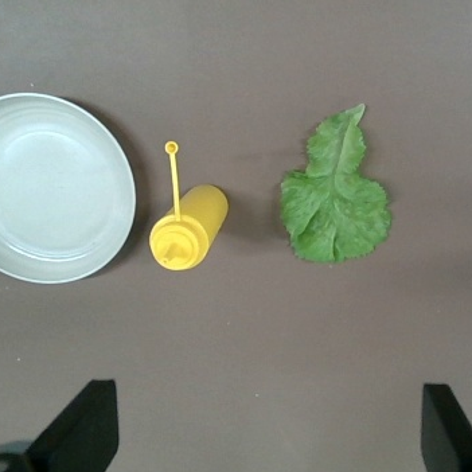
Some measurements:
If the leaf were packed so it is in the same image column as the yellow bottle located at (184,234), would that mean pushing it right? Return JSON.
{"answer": "no"}
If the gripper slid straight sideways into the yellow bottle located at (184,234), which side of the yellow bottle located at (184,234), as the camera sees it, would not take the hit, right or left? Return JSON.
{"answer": "left"}
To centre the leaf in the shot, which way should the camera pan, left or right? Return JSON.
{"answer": "right"}
